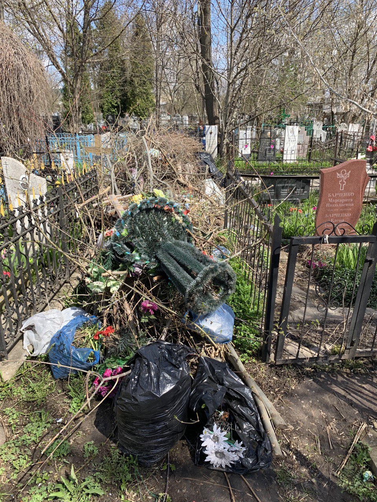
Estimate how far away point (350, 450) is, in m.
2.441
